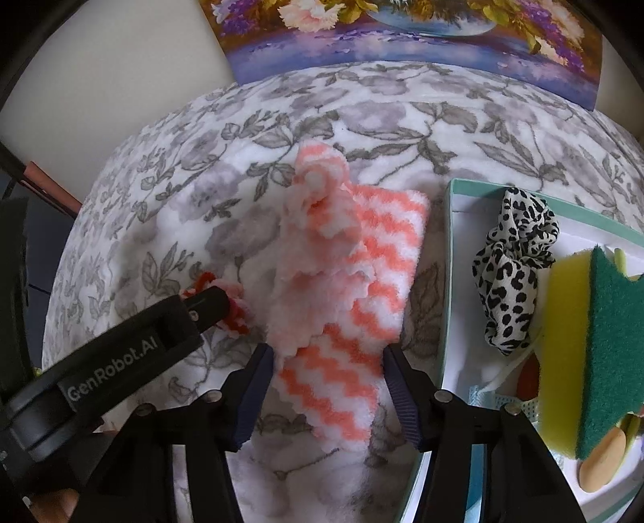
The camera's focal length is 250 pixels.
Prompt: Is the separation between the surface at column 189, row 101 and the camera under 20 cm? Reply YES or NO.
Response: NO.

Prompt: Depth of the surface at column 321, row 304 from the viewer?
Response: 12.6 cm.

Prompt: Which one's nearer, the surface at column 240, row 398 or the surface at column 233, row 273?
Response: The surface at column 240, row 398.

Prompt: Is the surface at column 419, row 187 further away from the camera than the surface at column 350, row 337? Reply YES or NO.
Response: YES.

